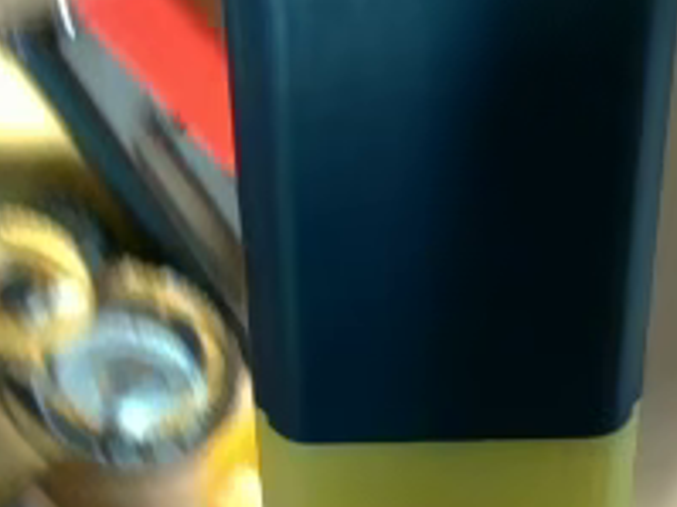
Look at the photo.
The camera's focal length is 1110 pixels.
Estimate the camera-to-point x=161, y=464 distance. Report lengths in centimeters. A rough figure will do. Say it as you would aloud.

twenty-four centimetres

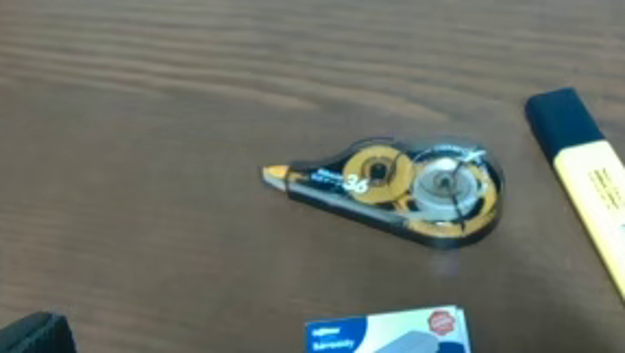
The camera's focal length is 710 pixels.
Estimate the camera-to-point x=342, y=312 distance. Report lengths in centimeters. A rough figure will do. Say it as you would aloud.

twenty-six centimetres

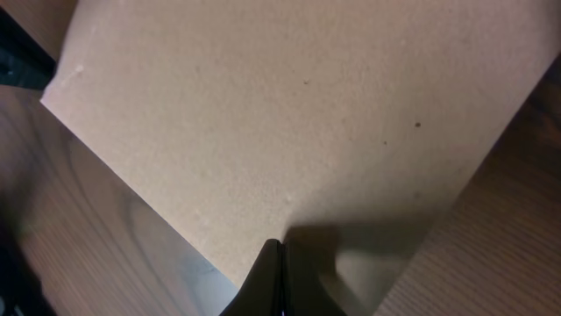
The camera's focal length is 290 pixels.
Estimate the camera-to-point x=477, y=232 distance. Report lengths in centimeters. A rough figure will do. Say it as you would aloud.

seventeen centimetres

